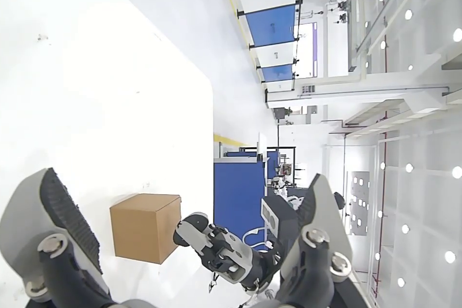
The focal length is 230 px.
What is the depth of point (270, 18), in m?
4.149
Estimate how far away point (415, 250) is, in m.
5.682
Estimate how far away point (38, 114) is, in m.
0.236
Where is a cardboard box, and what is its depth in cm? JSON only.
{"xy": [145, 220], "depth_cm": 32.0}
